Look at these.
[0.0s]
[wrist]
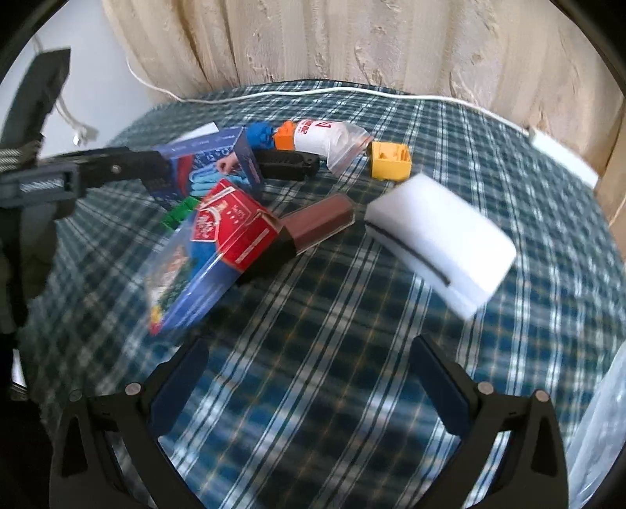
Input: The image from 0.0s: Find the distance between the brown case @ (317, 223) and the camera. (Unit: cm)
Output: 14.1
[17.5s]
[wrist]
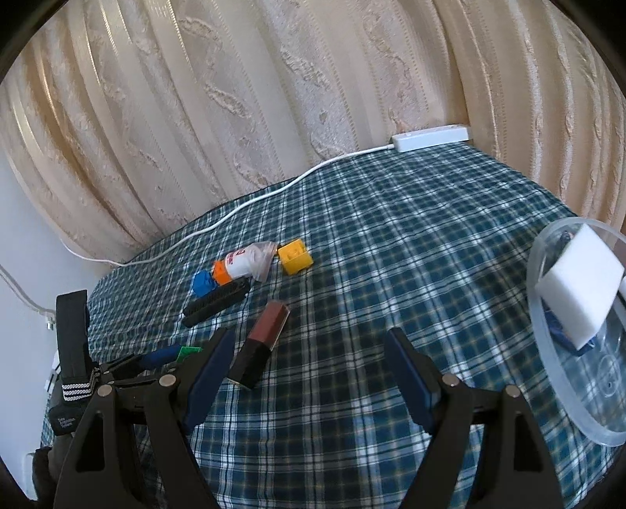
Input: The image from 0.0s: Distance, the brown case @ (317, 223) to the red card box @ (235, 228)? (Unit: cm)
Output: 5.3
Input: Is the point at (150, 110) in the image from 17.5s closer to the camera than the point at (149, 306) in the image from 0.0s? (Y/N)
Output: N
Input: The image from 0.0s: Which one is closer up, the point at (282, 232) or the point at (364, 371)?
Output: point at (364, 371)
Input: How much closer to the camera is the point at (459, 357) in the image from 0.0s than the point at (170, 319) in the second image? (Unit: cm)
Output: 20.4
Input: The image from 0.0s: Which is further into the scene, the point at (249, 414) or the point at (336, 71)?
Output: point at (336, 71)
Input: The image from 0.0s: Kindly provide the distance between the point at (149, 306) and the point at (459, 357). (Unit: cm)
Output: 17.3
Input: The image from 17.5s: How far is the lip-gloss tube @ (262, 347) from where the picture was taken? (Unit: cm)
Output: 20.2
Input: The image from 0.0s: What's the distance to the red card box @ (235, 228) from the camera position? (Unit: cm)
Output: 10.5
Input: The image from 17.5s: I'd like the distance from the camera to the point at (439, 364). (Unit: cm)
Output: 14.6
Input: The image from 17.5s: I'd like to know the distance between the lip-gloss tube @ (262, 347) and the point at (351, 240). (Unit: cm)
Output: 15.8
